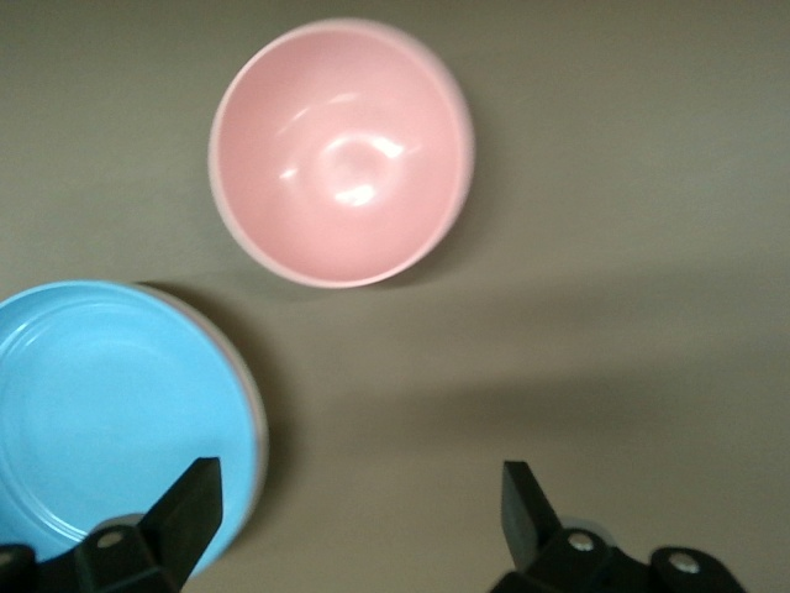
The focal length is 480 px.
Prompt: The small pink bowl at (341, 150) less wide than 10 inches?
Response: Yes.

Prompt: How far does the blue dish at (111, 420) sit from the small pink bowl at (341, 150) (inches)?
Response: 9.1 inches.

Prompt: Compute the depth of the blue dish at (111, 420) in camera coordinates. I need it in inches.
Response: 12.3 inches.

Prompt: Depth reading at the small pink bowl at (341, 150) (inches)?
Response: 11.5 inches.

